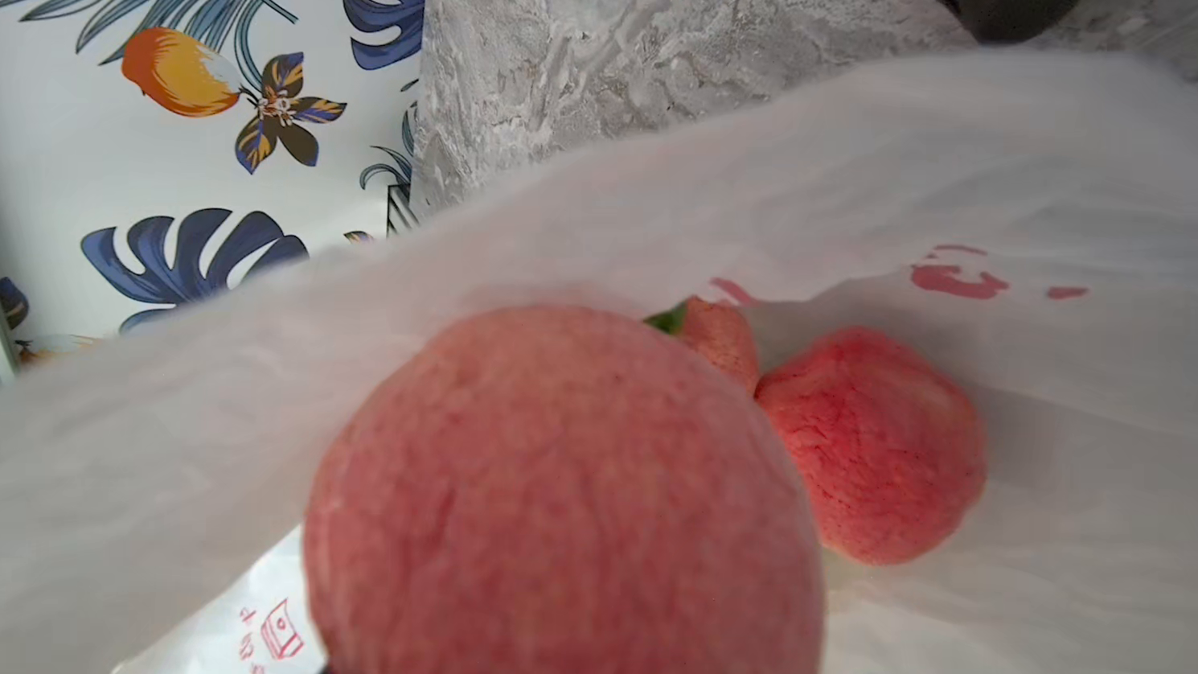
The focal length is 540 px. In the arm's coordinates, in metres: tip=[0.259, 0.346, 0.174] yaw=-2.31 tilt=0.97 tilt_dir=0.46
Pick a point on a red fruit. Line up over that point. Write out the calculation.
Red fruit: pixel (871, 442)
Going straight down, the gripper lands at: (877, 439)
Gap right in the picture ≈ -0.001 m
Gap up in the picture ≈ -0.001 m
Picture right, in the arm's axes = (cos(yaw), sin(yaw)) = (cos(-2.31), sin(-2.31)) = (-0.674, -0.739)
Picture up, in the arm's axes = (-sin(yaw), cos(yaw)) = (0.739, -0.674)
Move = gap right × picture right + gap up × picture up = -0.001 × (-0.674, -0.739) + (-0.001) × (0.739, -0.674) = (0.000, 0.001) m
Target = tip + move = (0.259, 0.346) + (0.000, 0.001) = (0.259, 0.347) m
Distance to move = √(0.000² + 0.001²) = 0.001 m
Lined up before moving (within 0.02 m)? 0.001 < 0.02, so yes
